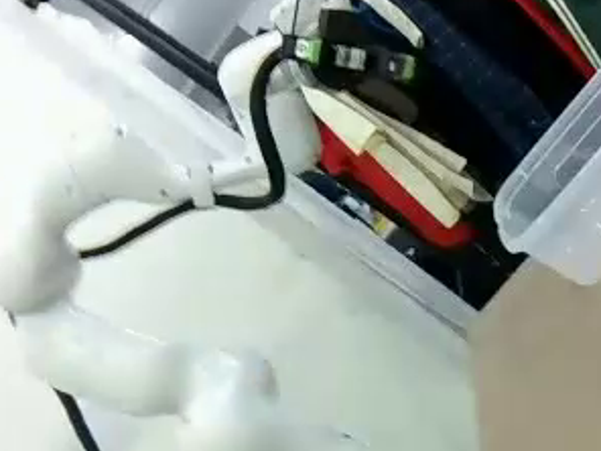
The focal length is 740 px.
camera to pixel [212, 19] distance pls
Give it in m. Roughly is fine. Answer: 5.7
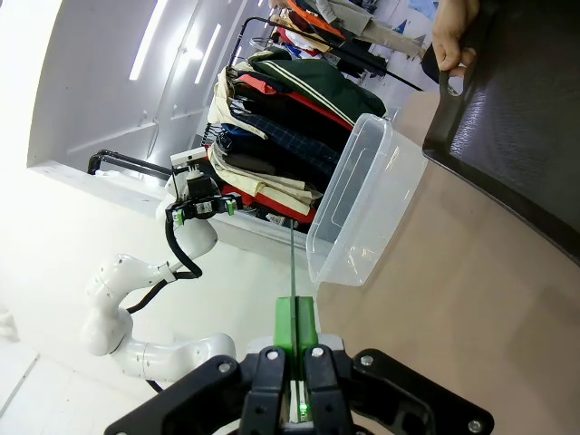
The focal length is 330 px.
camera to pixel [402, 194] distance pls
Give it in m. Roughly is fine. Answer: 0.5
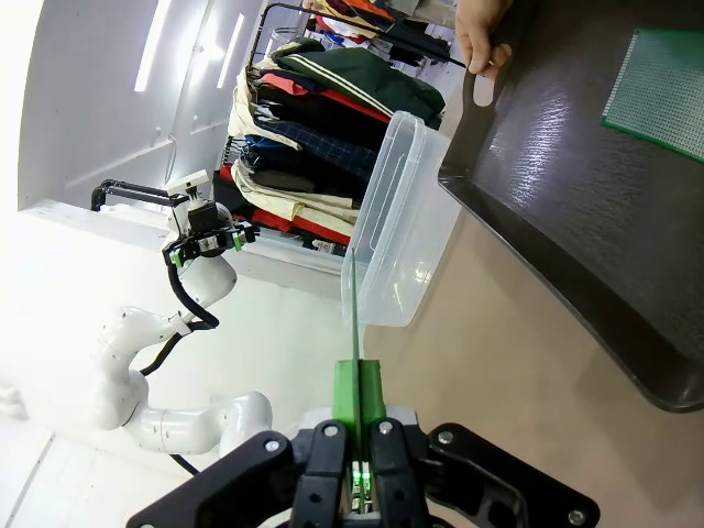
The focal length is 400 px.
camera to pixel [395, 171] distance pls
Give it in m. Roughly is fine. Answer: 0.6
